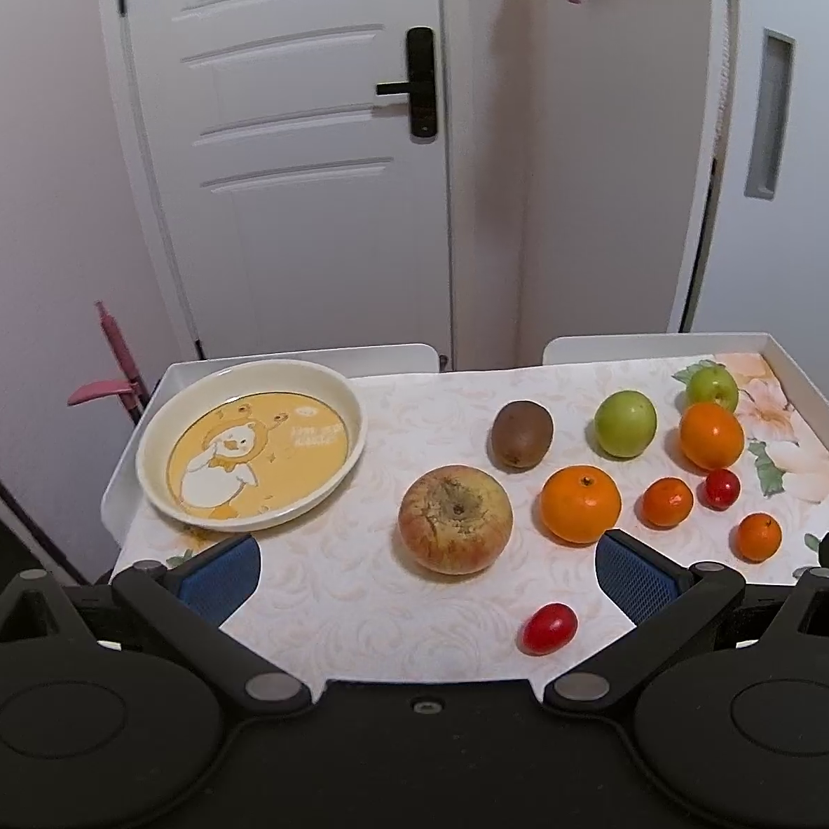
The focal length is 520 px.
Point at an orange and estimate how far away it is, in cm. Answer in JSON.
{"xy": [581, 502], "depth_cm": 34.0}
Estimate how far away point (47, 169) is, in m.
0.75
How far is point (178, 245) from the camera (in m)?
1.25
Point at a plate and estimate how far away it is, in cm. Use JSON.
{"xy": [242, 452], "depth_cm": 43.3}
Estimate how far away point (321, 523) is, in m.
0.38
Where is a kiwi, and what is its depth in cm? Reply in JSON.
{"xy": [518, 436], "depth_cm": 40.5}
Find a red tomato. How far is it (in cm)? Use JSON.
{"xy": [553, 623], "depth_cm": 28.6}
